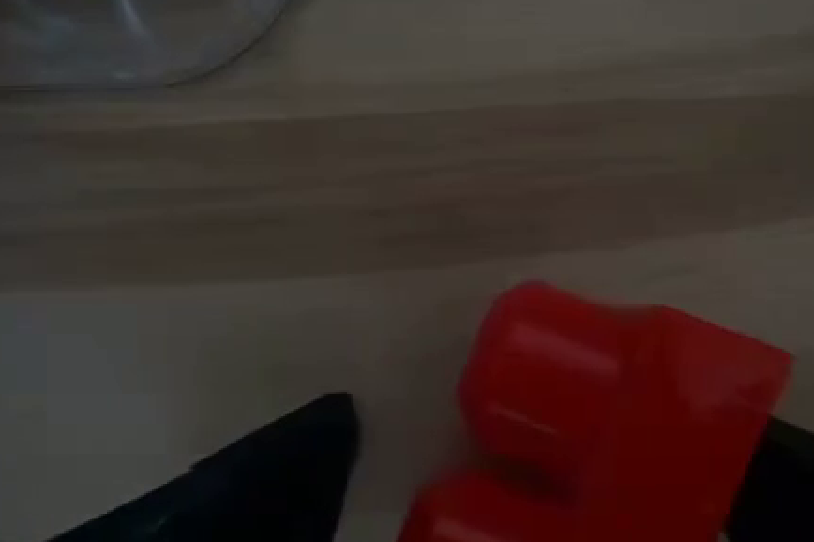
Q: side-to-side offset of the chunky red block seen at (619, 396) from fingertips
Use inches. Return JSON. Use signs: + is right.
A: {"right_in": 0.4}
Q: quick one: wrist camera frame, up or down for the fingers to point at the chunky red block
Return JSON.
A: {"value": "up"}
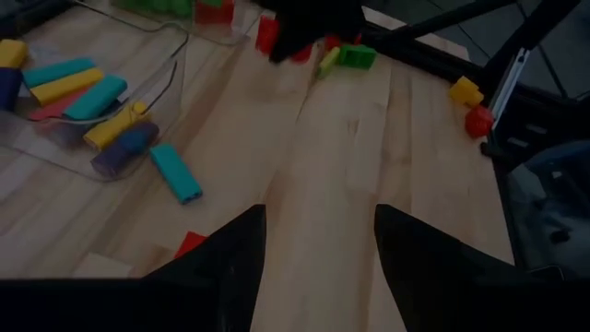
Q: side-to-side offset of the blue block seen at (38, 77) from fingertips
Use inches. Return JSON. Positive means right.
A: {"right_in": -12.3}
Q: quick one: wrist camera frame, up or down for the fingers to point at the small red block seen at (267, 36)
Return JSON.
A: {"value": "up"}
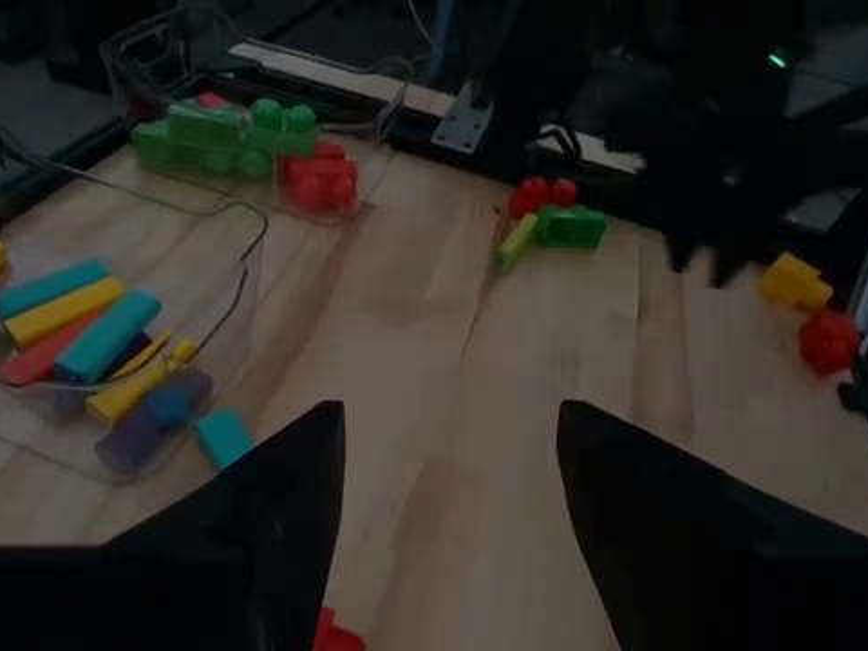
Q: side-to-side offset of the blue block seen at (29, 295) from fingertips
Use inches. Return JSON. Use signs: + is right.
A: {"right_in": -10.7}
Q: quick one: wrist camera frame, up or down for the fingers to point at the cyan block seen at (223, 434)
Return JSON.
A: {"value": "down"}
